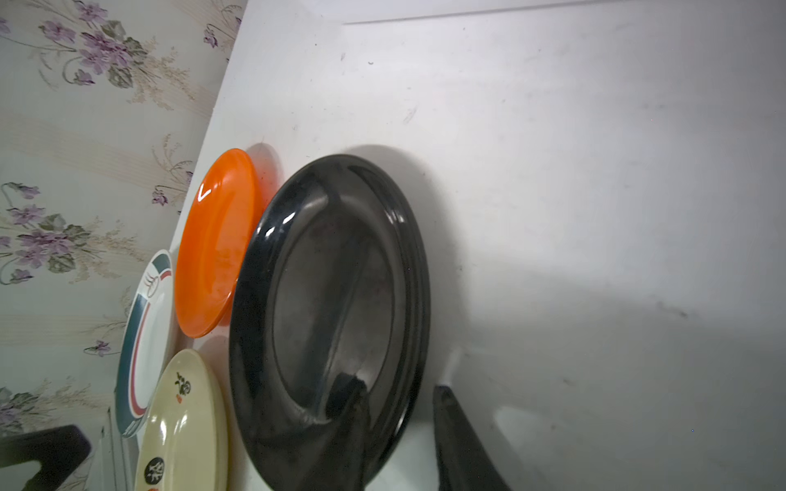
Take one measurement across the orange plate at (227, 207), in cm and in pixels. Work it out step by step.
Physical size ≈ 14.8 cm
Edge pixels: (184, 332), (246, 153)
Apparent size = sqrt((246 - 184)^2 + (332 - 153)^2) = 189 px
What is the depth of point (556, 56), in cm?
10.0
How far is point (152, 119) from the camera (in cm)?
38.1
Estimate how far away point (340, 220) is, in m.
0.144
